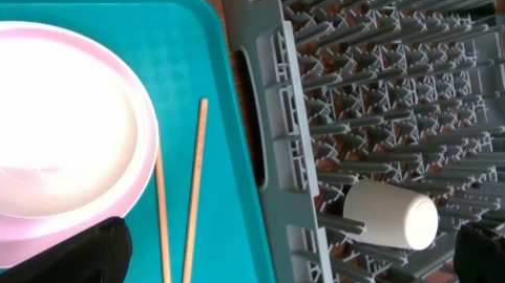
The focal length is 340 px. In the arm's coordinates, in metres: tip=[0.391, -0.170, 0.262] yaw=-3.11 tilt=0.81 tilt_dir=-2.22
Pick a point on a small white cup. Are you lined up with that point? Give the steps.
Small white cup: at (396, 212)
Spot straight below the gripper: (136, 183)
Offset right in the image ≈ 0.237 m
Offset up in the image ≈ -0.031 m
Image right, in the arm's axes = (cos(yaw), sin(yaw)) = (cos(-3.11), sin(-3.11)) = (-1.000, -0.032)
Image up, in the arm's axes = (-sin(yaw), cos(yaw)) = (0.032, -1.000)
Move = offset right × image right + offset up × image up = 0.237 × (-1.000, -0.032) + (-0.031) × (0.032, -1.000) = (-0.238, 0.023) m
Goal = tip + move = (0.391, -0.170) + (-0.238, 0.023) = (0.153, -0.147) m
Distance to move = √((-0.238)² + 0.023²) = 0.239 m
Lined up (within 0.02 m)? 0.239 ≥ 0.02, so no
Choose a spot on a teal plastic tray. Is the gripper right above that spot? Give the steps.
Teal plastic tray: at (151, 21)
Spot straight below the gripper: (136, 183)
Offset right in the image ≈ 0.006 m
Offset up in the image ≈ 0.158 m
Image right, in the arm's axes = (cos(yaw), sin(yaw)) = (cos(-3.11), sin(-3.11)) = (-1.000, -0.032)
Image up, in the arm's axes = (-sin(yaw), cos(yaw)) = (0.032, -1.000)
Move = offset right × image right + offset up × image up = 0.006 × (-1.000, -0.032) + 0.158 × (0.032, -1.000) = (-0.001, -0.158) m
Goal = tip + move = (0.391, -0.170) + (-0.001, -0.158) = (0.390, -0.328) m
Distance to move = √((-0.001)² + (-0.158)²) = 0.158 m
Lined up (within 0.02 m)? 0.158 ≥ 0.02, so no
